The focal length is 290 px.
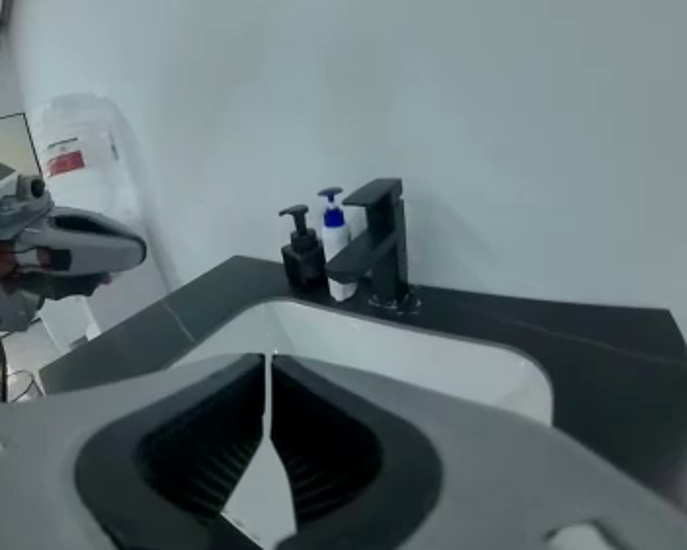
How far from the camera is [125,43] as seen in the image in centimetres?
48.5

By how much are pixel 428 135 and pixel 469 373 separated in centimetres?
30.3

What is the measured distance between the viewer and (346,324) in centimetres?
44.1

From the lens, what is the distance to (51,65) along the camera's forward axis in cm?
74.5

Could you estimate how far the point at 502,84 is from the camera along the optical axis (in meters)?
0.294

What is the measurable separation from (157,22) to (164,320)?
2.184 feet

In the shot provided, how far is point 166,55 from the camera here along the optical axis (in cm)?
45.8

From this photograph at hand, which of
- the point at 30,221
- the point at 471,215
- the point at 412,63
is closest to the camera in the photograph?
the point at 30,221

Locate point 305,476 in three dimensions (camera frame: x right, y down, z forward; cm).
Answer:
(-1.0, 7.1, 9.8)

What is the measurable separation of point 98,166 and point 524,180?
1.036 meters

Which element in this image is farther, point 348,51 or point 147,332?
point 147,332

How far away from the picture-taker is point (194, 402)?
72 mm

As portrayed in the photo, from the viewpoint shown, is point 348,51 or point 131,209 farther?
point 131,209

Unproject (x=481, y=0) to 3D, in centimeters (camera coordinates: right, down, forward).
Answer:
(18.1, -29.6, 24.6)

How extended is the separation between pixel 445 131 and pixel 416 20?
14.6cm

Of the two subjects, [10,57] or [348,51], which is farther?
[10,57]

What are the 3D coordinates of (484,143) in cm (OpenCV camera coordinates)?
(18.3, -15.4, 34.1)

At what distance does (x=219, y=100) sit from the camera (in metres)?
0.466

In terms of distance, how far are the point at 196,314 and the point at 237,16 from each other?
534 millimetres

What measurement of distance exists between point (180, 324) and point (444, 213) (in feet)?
1.439

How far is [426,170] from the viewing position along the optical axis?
15.37 inches

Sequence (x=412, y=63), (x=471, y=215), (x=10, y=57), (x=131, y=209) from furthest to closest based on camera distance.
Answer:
(x=10, y=57), (x=131, y=209), (x=471, y=215), (x=412, y=63)

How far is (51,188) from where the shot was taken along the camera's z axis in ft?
1.915
